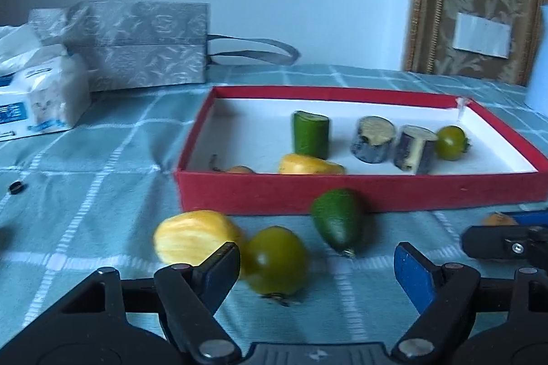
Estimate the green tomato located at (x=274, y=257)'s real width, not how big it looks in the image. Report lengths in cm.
It's about 3.4 cm across.
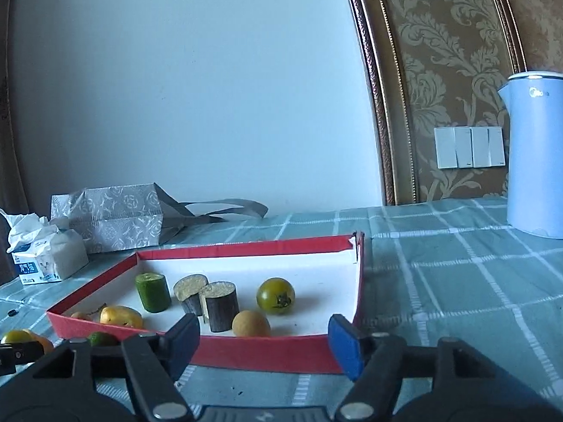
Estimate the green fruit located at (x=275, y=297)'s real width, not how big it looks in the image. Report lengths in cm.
It's about 3.5 cm across.
